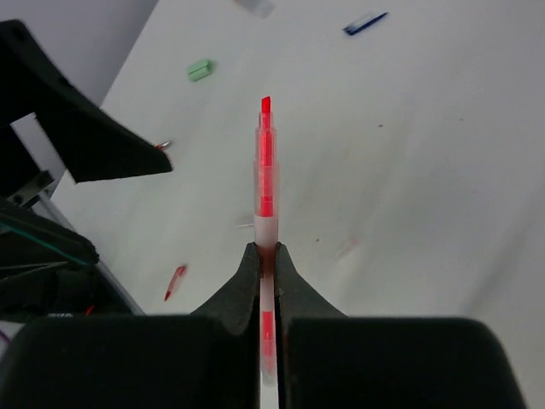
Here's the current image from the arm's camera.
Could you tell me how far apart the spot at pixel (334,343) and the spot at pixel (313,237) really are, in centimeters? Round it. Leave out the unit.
33
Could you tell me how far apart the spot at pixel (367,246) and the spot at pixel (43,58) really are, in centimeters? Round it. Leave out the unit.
29
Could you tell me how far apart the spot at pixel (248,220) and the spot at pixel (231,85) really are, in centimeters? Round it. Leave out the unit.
21
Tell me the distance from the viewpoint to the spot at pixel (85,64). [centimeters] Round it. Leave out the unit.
66
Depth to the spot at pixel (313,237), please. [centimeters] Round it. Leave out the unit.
36
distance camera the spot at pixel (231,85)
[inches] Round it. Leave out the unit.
19
